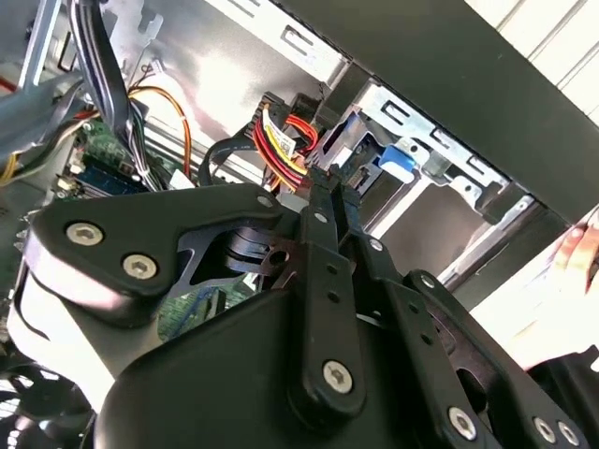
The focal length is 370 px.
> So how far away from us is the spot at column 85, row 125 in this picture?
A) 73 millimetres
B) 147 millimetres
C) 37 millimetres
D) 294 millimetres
D)
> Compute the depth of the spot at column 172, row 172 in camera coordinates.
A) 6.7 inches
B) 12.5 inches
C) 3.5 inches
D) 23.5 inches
B)
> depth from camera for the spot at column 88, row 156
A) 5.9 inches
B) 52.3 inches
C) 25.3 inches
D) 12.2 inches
D)
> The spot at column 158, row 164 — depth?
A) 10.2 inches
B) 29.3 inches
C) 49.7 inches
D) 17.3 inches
A)
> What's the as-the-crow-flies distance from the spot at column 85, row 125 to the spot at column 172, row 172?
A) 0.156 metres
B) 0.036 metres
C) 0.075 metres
C)
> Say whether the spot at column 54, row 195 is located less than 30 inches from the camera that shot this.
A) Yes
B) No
A)
